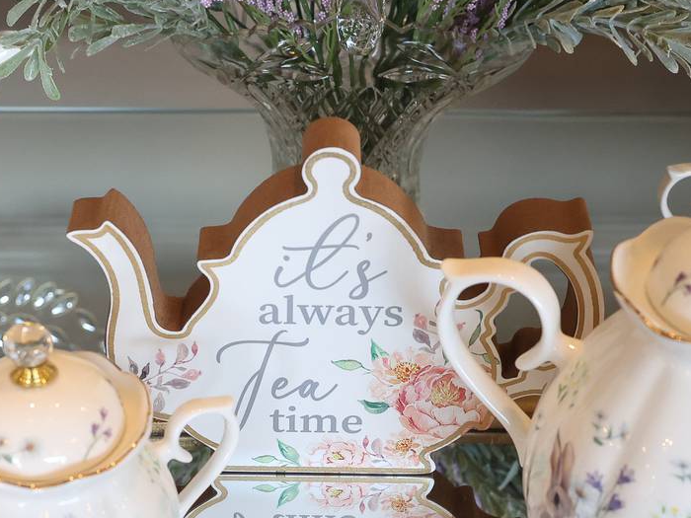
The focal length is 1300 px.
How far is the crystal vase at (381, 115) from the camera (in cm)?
61.1
